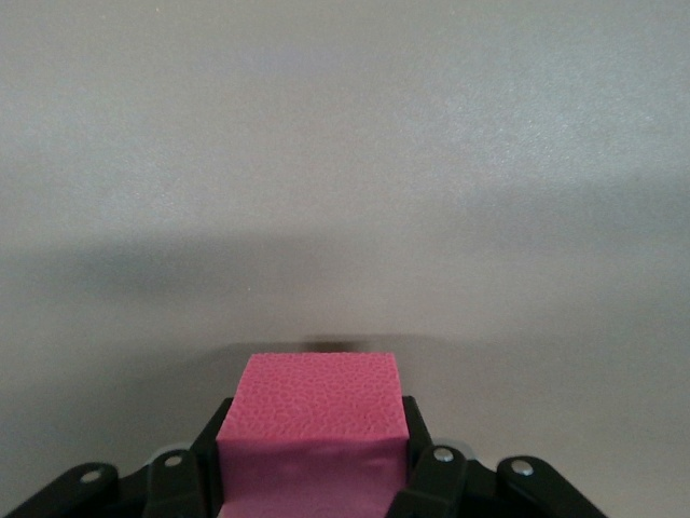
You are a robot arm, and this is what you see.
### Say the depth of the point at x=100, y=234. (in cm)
20.7 centimeters.

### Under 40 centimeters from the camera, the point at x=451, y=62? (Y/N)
Y.

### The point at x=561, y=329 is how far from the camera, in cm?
The point at x=561, y=329 sits about 20.8 centimeters away.

